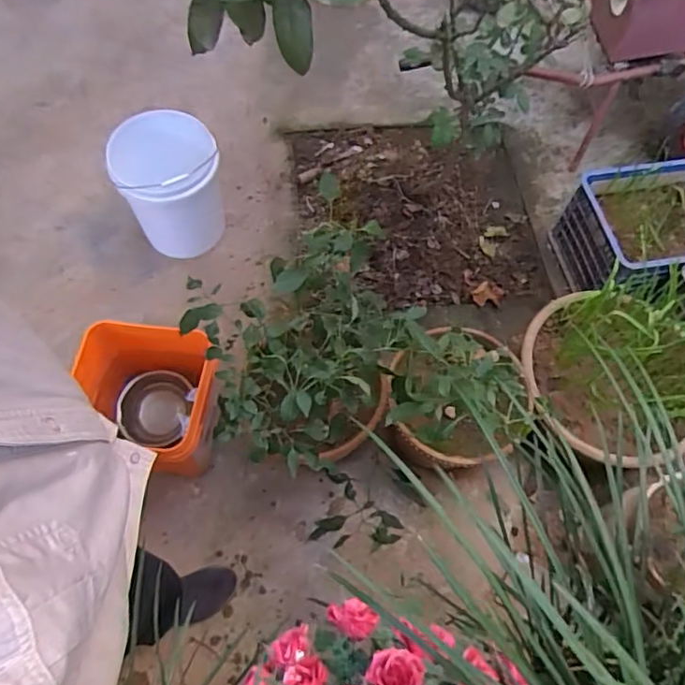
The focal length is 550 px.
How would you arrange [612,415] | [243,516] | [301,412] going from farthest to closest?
[243,516] > [612,415] > [301,412]

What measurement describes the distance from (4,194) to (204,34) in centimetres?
176.6

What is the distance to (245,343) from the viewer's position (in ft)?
3.34

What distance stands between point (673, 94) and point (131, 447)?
2301mm

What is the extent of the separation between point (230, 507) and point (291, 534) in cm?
17.6

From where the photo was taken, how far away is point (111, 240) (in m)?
1.82

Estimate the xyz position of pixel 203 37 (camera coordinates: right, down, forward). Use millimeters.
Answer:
(-143, -313, 558)

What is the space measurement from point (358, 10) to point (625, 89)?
1089mm

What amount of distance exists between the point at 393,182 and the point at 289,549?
1215 millimetres

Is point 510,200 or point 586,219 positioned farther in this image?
point 510,200

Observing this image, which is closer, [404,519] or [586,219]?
[404,519]

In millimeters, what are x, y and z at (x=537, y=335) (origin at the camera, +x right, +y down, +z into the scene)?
(497, -18, 1399)

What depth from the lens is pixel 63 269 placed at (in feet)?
5.76

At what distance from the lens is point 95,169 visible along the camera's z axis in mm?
1910

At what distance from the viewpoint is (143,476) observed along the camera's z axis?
2.146ft

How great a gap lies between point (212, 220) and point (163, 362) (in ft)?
1.95

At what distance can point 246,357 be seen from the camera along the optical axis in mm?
1020

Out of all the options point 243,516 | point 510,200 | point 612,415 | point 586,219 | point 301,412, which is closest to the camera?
point 301,412

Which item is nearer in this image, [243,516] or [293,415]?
[293,415]

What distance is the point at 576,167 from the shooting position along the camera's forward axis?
1.98 metres

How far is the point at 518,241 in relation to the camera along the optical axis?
1804mm

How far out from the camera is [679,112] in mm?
1797

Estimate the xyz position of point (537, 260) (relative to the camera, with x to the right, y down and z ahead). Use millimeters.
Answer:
(636, -267, 1790)
